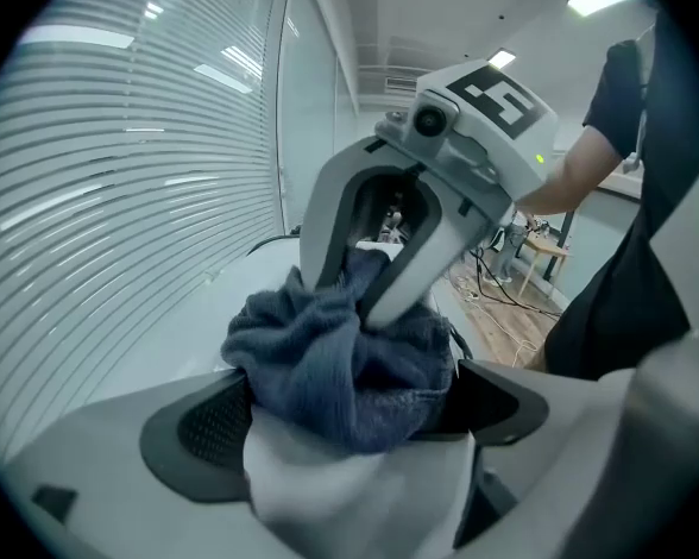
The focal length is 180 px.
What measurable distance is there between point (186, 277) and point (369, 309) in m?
0.429

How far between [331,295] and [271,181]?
72.1 cm

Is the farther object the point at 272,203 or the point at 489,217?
the point at 272,203

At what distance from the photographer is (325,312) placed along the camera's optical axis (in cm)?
9.0

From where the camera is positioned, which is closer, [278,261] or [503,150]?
[503,150]

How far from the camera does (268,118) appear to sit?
489 mm

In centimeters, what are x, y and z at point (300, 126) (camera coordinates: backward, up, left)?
(-72.3, 77.3, 25.4)

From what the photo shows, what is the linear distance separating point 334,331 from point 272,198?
0.728 metres

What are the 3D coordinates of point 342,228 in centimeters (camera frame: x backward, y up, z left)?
(-10.4, 3.0, 0.4)

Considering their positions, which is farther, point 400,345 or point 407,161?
point 407,161

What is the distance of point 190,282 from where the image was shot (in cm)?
32.9

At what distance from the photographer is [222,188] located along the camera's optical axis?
0.391 m

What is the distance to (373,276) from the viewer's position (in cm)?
10.3

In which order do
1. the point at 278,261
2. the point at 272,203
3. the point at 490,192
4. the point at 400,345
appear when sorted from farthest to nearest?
1. the point at 272,203
2. the point at 278,261
3. the point at 490,192
4. the point at 400,345

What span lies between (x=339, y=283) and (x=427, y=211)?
75 mm

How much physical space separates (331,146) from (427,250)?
63.26 inches

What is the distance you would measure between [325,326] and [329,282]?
0.99 inches

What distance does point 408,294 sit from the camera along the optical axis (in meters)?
0.100

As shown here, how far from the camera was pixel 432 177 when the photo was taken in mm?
106

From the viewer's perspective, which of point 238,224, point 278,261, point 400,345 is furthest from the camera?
point 238,224

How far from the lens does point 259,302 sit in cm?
9.9

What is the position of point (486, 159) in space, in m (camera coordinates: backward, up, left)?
(-0.093, 0.085, -0.097)

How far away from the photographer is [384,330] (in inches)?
3.90
